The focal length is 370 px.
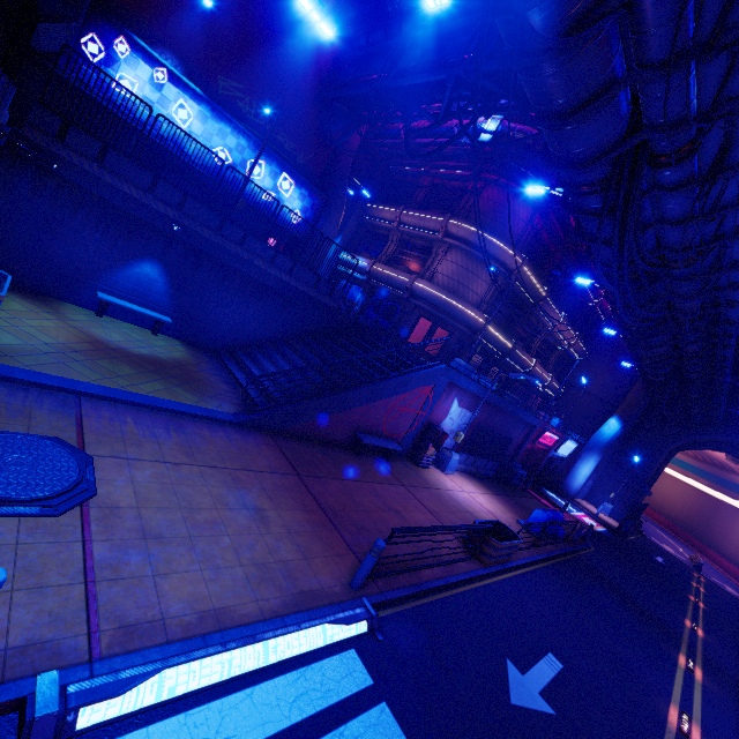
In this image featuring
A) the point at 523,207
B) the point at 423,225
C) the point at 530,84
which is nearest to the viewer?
the point at 530,84

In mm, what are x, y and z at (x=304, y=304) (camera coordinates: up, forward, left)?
(3181, 18016, 3181)

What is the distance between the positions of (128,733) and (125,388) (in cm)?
749

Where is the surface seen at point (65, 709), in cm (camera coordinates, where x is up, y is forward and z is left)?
(-323, 351, 289)

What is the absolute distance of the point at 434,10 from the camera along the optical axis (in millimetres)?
15453

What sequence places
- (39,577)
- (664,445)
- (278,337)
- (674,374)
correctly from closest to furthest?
(39,577) → (278,337) → (674,374) → (664,445)

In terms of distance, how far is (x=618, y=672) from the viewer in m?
9.91

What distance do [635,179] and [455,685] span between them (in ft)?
38.2

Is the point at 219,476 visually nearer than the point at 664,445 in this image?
Yes

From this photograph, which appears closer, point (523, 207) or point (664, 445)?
point (523, 207)

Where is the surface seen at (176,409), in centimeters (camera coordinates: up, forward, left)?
(-105, 970, 508)

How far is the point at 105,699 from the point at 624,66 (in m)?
12.7

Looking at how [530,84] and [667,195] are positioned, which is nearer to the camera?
[530,84]

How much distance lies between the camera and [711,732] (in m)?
9.61

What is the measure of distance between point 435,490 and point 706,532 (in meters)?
58.5

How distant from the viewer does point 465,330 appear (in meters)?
25.4

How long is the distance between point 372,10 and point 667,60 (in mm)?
17062

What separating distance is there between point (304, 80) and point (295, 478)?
21.5 m

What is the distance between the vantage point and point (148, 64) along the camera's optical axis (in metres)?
15.9

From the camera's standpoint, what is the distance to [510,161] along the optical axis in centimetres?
2186

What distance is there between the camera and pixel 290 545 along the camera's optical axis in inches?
289

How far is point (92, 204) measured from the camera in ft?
39.1

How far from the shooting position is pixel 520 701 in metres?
7.02
